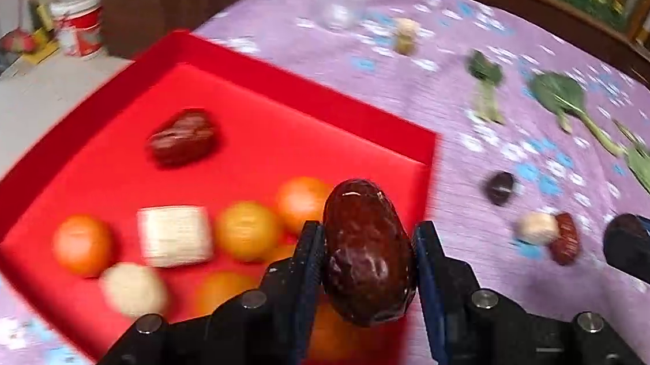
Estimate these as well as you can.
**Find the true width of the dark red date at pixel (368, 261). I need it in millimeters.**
Somewhere near 27mm.

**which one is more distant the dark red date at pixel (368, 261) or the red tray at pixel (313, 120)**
Farther: the red tray

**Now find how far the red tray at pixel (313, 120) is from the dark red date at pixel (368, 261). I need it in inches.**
Somewhere around 7.5in.

